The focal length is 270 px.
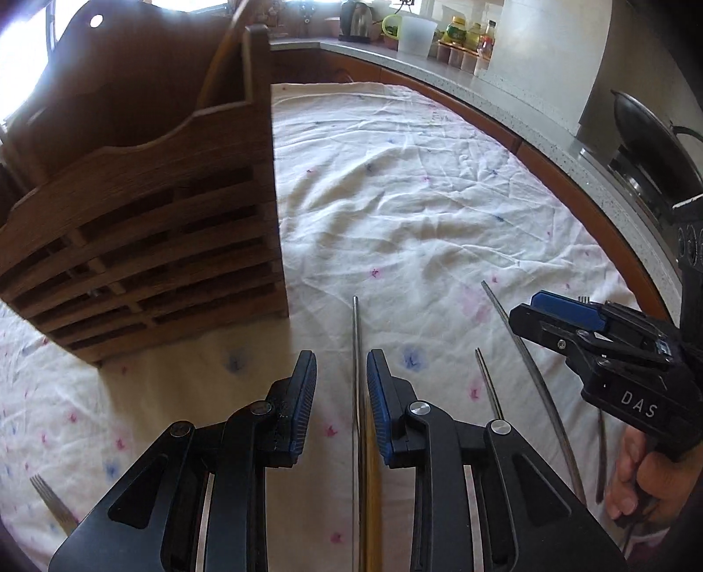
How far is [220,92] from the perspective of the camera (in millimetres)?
80

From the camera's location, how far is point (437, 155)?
0.278 metres

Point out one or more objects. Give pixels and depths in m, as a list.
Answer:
- wooden rack [145,229]: 0.072 m
- steel chopstick [355,343]: 0.147 m

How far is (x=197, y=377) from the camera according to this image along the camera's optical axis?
127 mm

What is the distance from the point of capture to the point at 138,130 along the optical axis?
8.2 cm

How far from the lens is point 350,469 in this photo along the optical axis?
109 mm

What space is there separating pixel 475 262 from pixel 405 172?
0.386 ft

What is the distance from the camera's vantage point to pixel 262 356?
138mm

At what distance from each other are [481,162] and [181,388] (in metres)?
0.380

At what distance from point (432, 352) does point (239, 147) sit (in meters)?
0.138

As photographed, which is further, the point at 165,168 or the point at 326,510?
the point at 326,510

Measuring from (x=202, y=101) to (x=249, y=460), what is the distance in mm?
130

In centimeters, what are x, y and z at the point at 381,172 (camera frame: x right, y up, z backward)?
(4.1, 11.0, -24.1)

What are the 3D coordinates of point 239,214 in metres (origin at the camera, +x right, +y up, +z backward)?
(-0.035, 0.026, -0.088)

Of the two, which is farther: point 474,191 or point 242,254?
point 474,191

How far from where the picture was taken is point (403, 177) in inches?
9.49

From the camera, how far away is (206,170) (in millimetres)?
67

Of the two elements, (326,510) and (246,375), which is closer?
(326,510)
